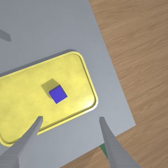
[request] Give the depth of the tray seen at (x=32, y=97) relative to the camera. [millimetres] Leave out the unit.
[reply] 370
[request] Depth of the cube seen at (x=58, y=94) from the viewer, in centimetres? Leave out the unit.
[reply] 35.0
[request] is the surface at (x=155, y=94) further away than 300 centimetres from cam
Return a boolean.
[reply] false
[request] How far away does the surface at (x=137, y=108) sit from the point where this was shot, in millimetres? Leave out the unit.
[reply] 1254
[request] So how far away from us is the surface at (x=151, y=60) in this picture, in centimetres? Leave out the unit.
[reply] 125.3
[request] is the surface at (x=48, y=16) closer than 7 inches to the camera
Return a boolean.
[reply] false
